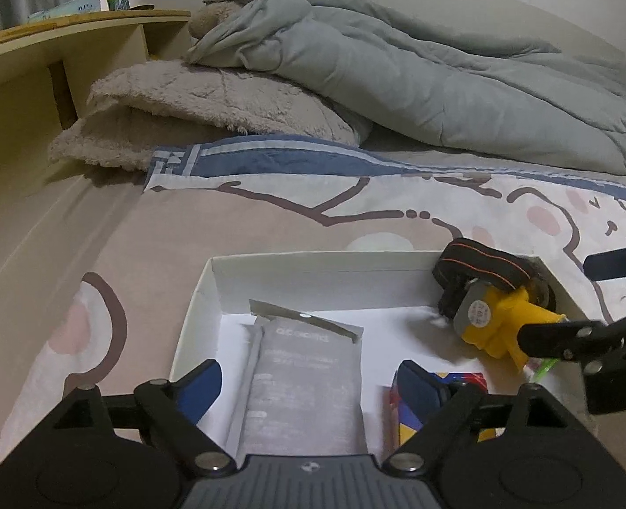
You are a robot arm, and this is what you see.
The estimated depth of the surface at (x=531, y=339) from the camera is 15.8cm.
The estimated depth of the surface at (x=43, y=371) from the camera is 15.5cm.
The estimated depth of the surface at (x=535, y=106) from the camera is 49.4cm.
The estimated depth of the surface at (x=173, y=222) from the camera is 30.2cm.
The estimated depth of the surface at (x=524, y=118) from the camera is 48.7cm.
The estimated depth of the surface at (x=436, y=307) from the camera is 24.2cm.
